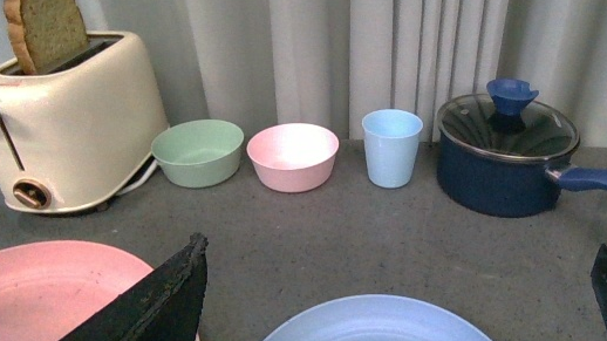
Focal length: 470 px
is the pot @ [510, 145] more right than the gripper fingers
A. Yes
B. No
A
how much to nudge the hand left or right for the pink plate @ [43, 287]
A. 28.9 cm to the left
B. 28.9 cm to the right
A
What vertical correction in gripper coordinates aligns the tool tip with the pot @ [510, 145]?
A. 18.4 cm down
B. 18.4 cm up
A
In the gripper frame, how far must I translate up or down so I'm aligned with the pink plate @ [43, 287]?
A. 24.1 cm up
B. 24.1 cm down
B
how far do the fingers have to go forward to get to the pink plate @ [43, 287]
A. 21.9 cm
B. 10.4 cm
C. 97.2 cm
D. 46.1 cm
A
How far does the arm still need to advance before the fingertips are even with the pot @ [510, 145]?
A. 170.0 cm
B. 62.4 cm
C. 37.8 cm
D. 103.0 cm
C
